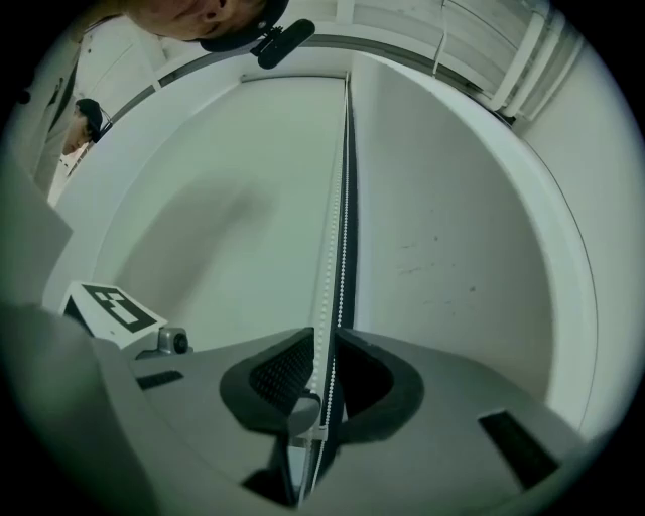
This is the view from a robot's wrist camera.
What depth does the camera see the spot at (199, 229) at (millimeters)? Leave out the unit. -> 228
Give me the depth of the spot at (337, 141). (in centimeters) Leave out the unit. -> 33.0
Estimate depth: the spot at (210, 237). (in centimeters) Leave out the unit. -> 22.4
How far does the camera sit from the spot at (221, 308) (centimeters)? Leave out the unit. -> 18.8
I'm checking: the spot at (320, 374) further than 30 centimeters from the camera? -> no
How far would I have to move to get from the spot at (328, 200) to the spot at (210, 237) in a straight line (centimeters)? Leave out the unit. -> 21.7
